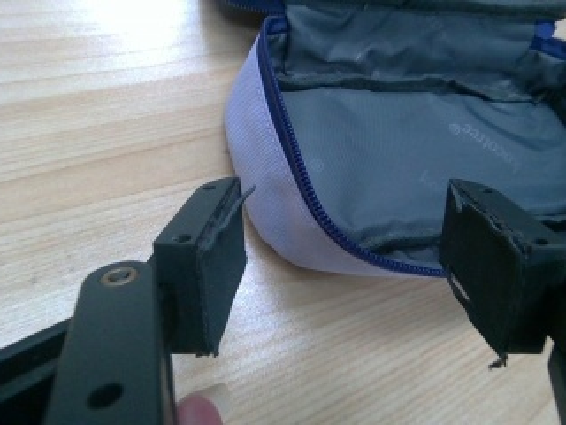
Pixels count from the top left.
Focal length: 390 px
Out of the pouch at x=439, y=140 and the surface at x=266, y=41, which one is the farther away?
the pouch at x=439, y=140
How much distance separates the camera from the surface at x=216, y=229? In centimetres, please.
8.8 centimetres
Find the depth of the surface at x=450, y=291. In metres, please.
0.165 metres
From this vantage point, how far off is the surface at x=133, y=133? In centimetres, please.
16.8 centimetres
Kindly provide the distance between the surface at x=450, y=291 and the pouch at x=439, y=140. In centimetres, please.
7.9 centimetres
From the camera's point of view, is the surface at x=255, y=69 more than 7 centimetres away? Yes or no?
yes
